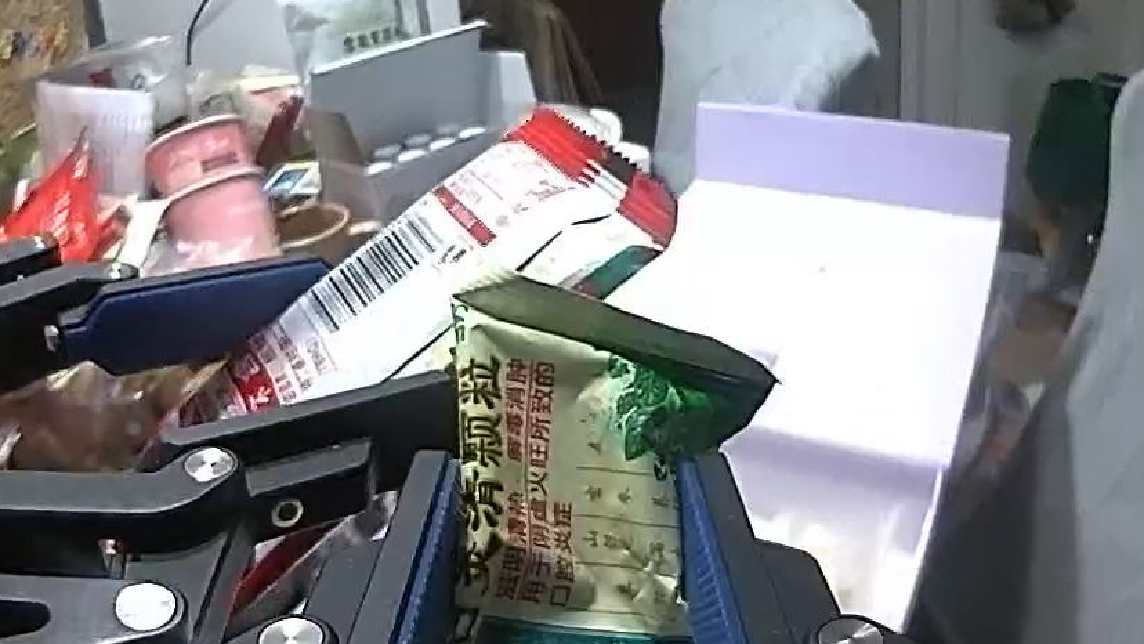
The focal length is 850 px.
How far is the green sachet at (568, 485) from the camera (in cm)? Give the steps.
Actual size: about 4.6 cm
Endpoints: (526, 623), (622, 313)
Apparent size = sqrt((622 - 526)^2 + (623 - 313)^2) = 325 px
Depth = focal length * actual size / apparent size = 850 * 4.6 / 325 = 12.0 cm
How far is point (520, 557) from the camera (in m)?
0.111
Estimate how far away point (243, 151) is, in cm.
59.4
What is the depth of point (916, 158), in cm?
52.6
